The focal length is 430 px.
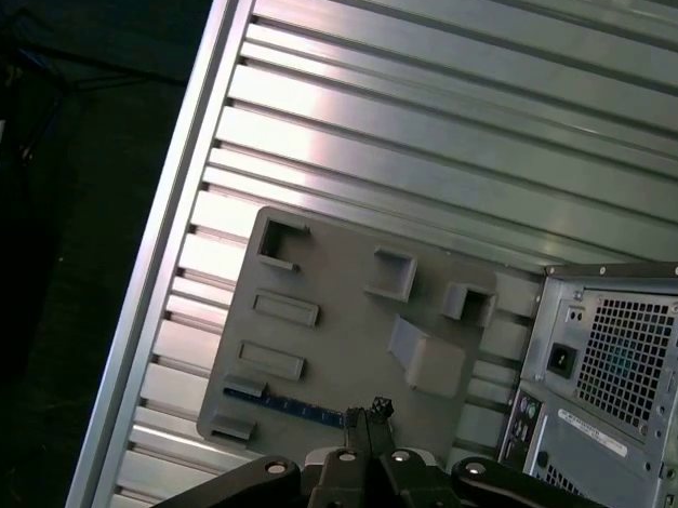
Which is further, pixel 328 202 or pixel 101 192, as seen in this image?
pixel 101 192

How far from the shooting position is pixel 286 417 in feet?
1.197

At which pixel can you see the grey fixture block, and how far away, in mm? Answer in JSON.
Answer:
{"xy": [340, 307], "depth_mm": 370}

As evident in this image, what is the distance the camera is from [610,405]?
26.6cm

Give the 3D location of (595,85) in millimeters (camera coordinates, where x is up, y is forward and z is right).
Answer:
(151, 382, 229)

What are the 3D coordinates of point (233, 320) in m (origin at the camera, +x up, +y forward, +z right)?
(-0.057, 0.368, -0.091)

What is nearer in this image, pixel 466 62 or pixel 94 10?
pixel 466 62

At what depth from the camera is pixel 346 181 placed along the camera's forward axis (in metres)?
0.382

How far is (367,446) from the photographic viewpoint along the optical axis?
5.15 inches

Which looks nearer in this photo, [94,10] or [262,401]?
[262,401]

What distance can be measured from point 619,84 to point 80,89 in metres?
1.291

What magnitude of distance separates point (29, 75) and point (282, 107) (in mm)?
1246

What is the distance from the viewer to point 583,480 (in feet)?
0.834

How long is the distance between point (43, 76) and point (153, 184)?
1.194 ft

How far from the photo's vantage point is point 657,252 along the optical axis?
14.88 inches

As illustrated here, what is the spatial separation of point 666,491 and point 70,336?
1349 millimetres

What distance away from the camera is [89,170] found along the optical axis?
121.4cm

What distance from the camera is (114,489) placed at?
36.9 centimetres
